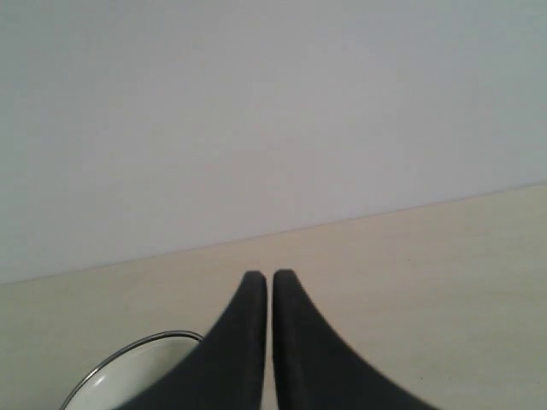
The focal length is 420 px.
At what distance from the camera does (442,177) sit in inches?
26.06

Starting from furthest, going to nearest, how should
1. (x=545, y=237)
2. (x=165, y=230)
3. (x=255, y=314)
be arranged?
(x=165, y=230)
(x=545, y=237)
(x=255, y=314)

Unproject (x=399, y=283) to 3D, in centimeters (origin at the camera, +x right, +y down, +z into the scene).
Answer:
(15.6, 11.7, 51.9)

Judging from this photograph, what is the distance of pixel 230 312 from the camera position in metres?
0.092

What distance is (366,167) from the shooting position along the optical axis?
0.677 metres

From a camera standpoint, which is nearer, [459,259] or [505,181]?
[459,259]

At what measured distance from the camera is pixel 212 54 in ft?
2.090

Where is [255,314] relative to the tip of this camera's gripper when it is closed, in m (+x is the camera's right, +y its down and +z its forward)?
(-0.003, -0.005, -0.030)

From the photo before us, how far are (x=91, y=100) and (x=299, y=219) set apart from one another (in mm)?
405

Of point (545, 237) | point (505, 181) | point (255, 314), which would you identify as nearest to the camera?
point (255, 314)

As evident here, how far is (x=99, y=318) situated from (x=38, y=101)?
37.8cm

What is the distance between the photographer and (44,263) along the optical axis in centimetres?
89.8

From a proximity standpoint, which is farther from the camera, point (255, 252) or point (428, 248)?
point (255, 252)

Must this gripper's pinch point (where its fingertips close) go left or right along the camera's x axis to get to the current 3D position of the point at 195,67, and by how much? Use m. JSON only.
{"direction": "left", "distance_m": 0.118}

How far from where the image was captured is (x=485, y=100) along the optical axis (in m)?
0.600

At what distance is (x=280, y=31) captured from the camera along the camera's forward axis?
1.988 feet

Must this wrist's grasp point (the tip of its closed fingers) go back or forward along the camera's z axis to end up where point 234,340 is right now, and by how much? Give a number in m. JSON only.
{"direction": "back", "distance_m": 0.040}

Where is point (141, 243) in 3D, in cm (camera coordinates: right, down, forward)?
(-25.7, 10.9, 83.0)

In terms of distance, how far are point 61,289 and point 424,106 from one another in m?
0.738

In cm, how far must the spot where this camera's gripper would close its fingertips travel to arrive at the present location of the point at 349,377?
5.3

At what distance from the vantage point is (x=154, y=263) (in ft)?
2.662

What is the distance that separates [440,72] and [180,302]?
1.650ft

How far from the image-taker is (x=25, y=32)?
67.5 centimetres

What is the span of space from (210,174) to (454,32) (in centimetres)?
43.0

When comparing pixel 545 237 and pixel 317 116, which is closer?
pixel 545 237

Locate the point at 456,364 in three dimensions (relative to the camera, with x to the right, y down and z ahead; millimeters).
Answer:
(165, 158, 381)

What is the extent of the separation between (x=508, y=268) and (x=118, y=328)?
523mm
